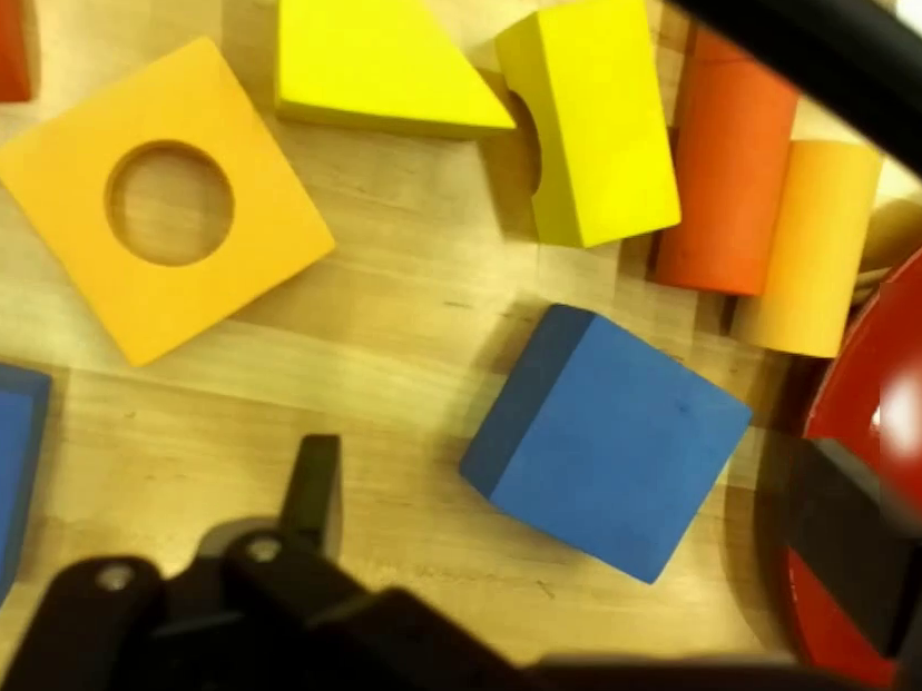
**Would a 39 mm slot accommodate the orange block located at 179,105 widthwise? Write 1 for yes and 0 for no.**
0

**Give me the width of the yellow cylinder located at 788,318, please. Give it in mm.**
I'd say 33 mm.

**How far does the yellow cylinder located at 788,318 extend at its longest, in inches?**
I make the yellow cylinder located at 788,318 about 3.0 in.

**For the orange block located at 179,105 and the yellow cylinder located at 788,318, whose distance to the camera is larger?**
I'd go with the yellow cylinder.

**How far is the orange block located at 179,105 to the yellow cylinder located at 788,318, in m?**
Close to 0.225 m.

